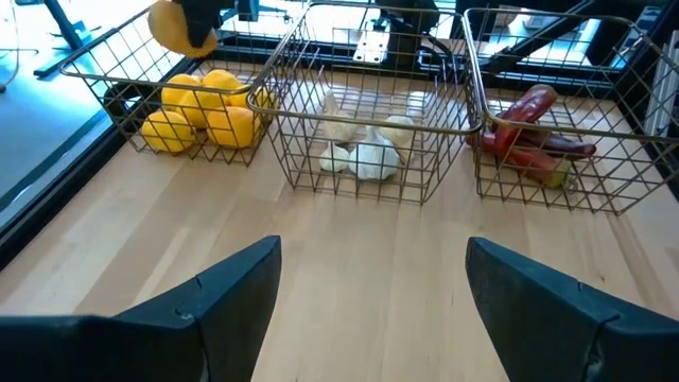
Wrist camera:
From the tips of the fingers, how far is it to the yellow lemon at (x=168, y=136)? Measure in cm. A rough figure will do. Write numbers in words. Answer: forty centimetres
